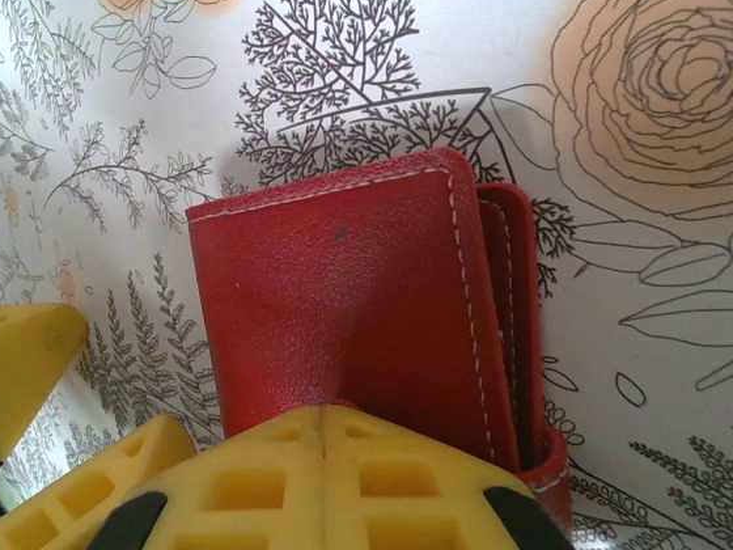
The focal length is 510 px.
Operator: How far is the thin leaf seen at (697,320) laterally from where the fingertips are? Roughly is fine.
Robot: 2 inches right.
